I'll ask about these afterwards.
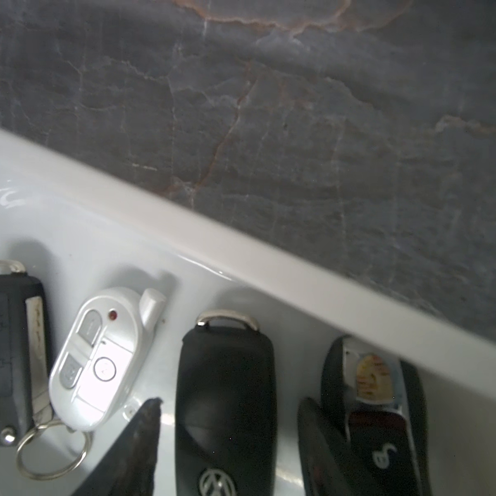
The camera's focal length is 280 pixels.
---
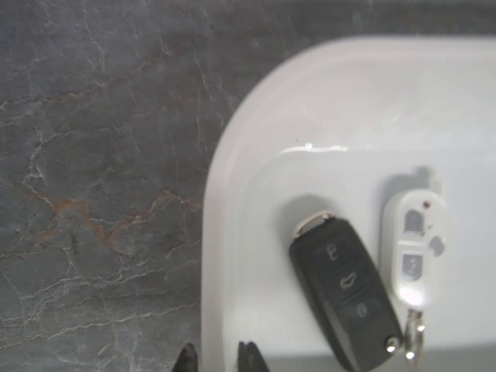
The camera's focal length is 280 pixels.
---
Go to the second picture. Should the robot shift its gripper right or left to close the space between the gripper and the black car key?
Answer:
right
